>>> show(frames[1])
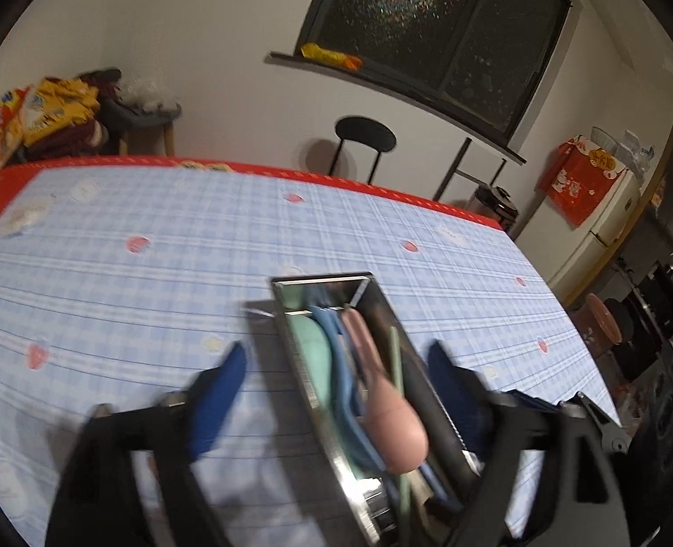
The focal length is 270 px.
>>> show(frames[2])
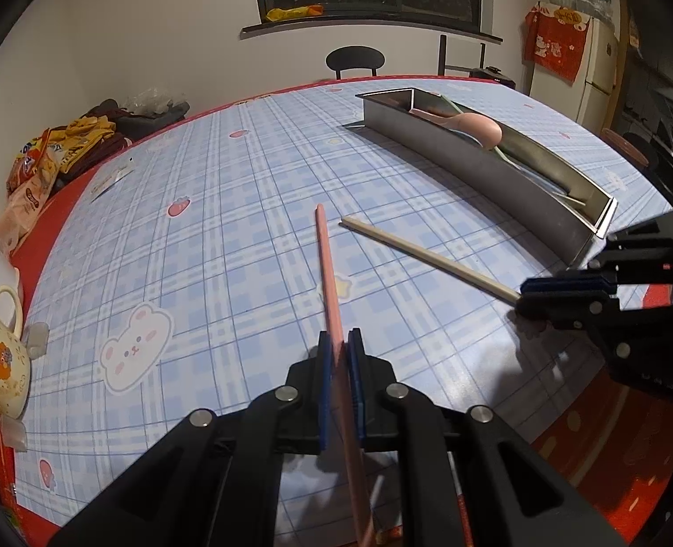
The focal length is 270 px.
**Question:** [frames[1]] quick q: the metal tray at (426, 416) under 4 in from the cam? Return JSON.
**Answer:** {"answer": false}

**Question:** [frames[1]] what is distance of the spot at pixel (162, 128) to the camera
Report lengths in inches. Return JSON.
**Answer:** {"answer_in": 30.6}

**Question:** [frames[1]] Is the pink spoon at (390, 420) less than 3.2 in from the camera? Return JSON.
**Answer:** {"answer": false}

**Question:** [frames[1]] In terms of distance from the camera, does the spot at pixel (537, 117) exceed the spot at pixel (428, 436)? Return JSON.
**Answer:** {"answer": true}

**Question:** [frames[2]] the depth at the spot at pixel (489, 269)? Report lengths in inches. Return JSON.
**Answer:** {"answer_in": 6.1}

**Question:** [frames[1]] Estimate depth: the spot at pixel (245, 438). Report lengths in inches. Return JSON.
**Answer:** {"answer_in": 6.0}

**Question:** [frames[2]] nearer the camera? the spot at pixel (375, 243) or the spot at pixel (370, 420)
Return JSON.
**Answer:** {"answer": "spot at pixel (370, 420)"}

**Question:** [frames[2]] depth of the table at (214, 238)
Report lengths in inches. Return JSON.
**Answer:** {"answer_in": 7.4}

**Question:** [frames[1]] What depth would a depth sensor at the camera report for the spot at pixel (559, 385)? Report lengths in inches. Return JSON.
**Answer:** {"answer_in": 10.9}

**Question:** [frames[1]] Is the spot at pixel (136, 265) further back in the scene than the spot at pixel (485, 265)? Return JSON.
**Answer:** {"answer": false}

